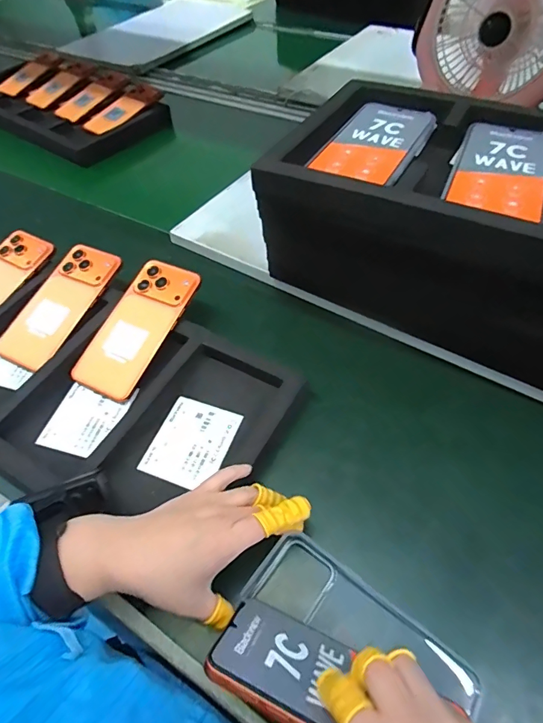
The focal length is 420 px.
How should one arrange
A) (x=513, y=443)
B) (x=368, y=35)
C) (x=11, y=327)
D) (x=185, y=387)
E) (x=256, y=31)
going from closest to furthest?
(x=513, y=443), (x=185, y=387), (x=11, y=327), (x=368, y=35), (x=256, y=31)

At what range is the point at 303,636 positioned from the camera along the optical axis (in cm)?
29.7

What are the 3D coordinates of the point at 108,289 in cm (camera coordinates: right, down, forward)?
(-19.4, -8.6, 50.4)

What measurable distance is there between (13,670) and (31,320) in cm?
37.0

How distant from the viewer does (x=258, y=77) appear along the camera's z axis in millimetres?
1192

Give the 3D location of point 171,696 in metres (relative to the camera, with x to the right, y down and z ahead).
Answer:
(-0.058, 0.193, 0.242)

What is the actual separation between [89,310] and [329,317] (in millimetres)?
277

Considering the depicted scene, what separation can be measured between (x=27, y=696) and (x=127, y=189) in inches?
32.26

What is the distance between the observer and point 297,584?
0.334 meters

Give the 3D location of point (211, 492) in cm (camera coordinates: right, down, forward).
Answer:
(-4.7, 10.2, 33.0)

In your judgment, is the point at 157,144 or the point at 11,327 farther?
the point at 157,144

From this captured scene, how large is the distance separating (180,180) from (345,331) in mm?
587

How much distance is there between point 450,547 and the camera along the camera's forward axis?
33.6cm

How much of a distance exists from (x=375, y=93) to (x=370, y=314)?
23.6cm

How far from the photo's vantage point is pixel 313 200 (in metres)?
0.366

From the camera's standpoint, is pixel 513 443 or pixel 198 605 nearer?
pixel 198 605

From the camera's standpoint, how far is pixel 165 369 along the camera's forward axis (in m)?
0.437

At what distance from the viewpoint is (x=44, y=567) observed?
0.284 m

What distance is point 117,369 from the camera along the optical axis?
1.468ft

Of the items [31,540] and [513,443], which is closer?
[31,540]

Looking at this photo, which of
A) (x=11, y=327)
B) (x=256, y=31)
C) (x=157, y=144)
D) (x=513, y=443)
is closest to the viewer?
(x=513, y=443)

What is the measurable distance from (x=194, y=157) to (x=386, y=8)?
82.1 centimetres

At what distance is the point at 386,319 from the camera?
0.459 meters
